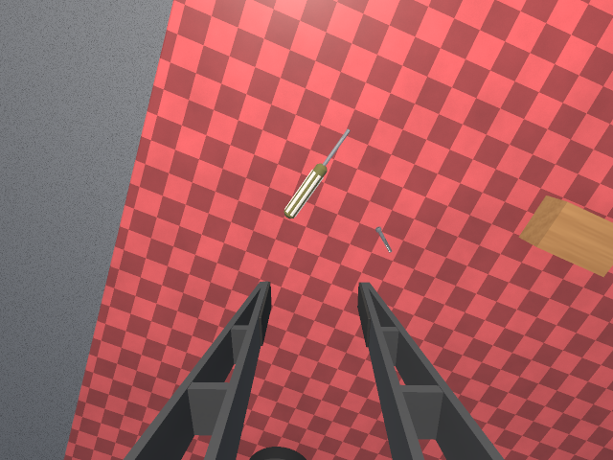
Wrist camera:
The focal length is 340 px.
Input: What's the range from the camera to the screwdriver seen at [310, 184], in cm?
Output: 33.5 centimetres
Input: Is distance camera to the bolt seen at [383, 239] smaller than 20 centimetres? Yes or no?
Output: No
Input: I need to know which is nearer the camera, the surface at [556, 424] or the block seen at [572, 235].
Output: The block seen at [572, 235]
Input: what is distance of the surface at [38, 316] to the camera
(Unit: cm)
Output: 143.4 centimetres
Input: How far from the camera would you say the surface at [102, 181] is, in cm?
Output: 125.4 centimetres
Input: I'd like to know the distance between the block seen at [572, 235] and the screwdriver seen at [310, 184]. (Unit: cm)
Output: 25.3 centimetres
